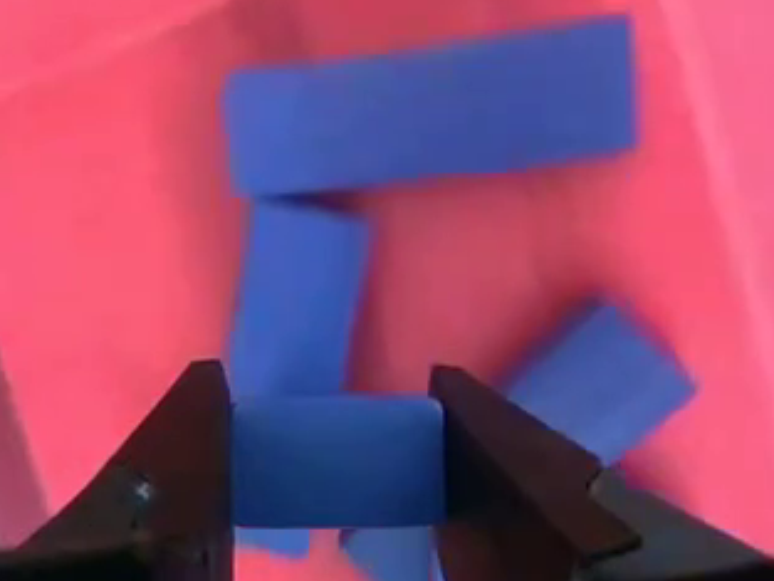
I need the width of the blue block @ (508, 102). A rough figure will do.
Looks like 0.02 m.
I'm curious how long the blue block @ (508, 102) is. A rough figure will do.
Maybe 0.07 m.
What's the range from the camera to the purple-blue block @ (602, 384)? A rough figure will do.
It's about 0.15 m away.
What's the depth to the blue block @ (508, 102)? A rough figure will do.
It's roughly 0.14 m from the lens.
